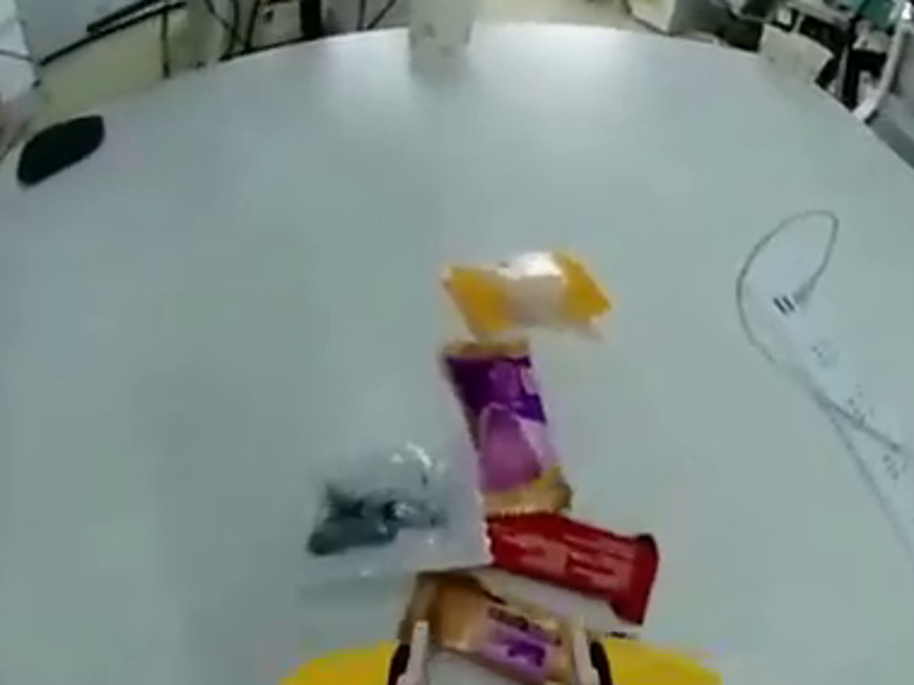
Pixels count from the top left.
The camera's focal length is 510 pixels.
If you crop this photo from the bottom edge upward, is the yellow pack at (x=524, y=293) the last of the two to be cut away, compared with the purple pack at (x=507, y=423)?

yes

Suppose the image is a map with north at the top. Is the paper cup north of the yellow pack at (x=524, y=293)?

yes

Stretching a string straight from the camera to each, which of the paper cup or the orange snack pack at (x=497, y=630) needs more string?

the paper cup

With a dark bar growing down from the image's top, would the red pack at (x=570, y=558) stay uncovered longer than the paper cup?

yes

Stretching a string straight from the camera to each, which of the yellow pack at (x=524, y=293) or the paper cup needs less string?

the yellow pack

